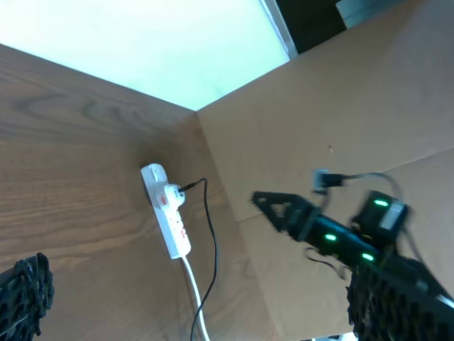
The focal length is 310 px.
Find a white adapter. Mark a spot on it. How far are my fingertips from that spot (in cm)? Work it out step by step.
Where the fingertips would meet: at (198, 279), depth ≈ 9.5 cm
White adapter: at (167, 198), depth ≈ 63.1 cm
Ahead = object depth - fingertip depth = 63.1 - 9.5 = 53.6 cm
Right of the fingertips ≈ -6.7 cm
Down from the fingertips ≈ 2.5 cm
Straight-line distance = √(ahead² + right² + down²) = √(53.6² + (-6.7)² + 2.5²) = 54.1 cm
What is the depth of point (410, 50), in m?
0.795
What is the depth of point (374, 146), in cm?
83.8
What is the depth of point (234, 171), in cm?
102.2
